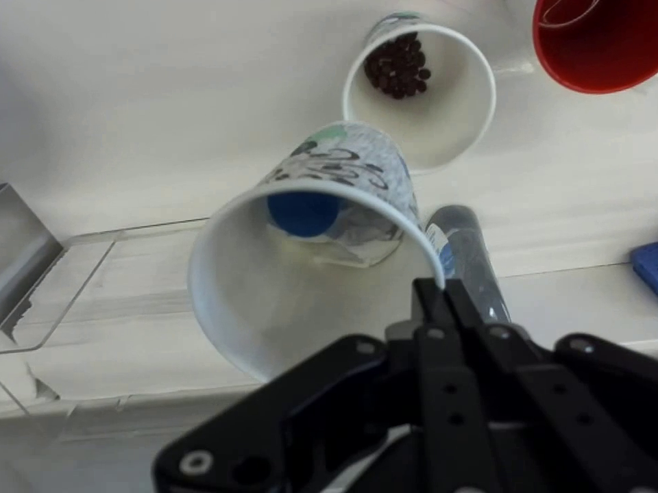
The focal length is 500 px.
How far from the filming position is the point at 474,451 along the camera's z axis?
0.078m

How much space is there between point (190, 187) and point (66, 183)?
11.3 cm

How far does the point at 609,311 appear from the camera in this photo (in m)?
0.445

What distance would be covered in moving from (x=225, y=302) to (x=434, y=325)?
0.094m

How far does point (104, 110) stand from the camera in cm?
42.5

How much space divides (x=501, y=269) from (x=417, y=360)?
409 millimetres

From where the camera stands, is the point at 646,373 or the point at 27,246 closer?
the point at 646,373

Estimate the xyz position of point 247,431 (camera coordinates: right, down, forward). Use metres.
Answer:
(-0.015, 0.034, 0.093)

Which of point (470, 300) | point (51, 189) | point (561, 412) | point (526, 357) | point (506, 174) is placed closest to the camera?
point (561, 412)

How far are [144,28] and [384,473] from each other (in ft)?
1.277

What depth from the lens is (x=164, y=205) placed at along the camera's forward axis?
47.8 cm

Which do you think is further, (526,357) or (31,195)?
(31,195)

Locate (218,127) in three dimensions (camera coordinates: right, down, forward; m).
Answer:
(-0.092, -0.100, 0.427)

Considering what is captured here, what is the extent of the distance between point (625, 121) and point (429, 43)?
0.570ft

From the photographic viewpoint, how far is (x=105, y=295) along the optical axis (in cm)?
42.4

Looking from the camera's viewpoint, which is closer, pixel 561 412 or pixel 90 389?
pixel 561 412

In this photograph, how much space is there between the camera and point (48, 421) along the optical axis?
48.8cm

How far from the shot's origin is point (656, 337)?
0.416 meters

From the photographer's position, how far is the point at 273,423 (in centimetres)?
9.4

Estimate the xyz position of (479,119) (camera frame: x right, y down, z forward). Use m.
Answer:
(0.090, -0.076, 0.299)

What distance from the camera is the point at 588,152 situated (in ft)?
1.364

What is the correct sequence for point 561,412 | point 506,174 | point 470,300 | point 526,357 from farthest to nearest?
point 506,174 > point 470,300 > point 526,357 > point 561,412

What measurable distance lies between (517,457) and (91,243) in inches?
18.96
